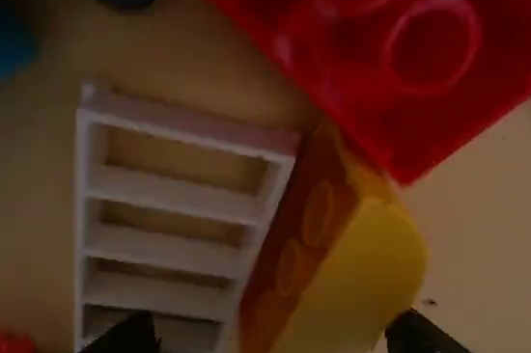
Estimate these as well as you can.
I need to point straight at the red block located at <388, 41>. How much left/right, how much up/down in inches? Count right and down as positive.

(0.6, -2.7)

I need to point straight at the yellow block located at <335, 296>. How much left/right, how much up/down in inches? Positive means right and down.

(0.4, -1.1)

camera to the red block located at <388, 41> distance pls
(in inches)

2.0

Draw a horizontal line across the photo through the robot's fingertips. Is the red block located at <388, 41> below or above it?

above

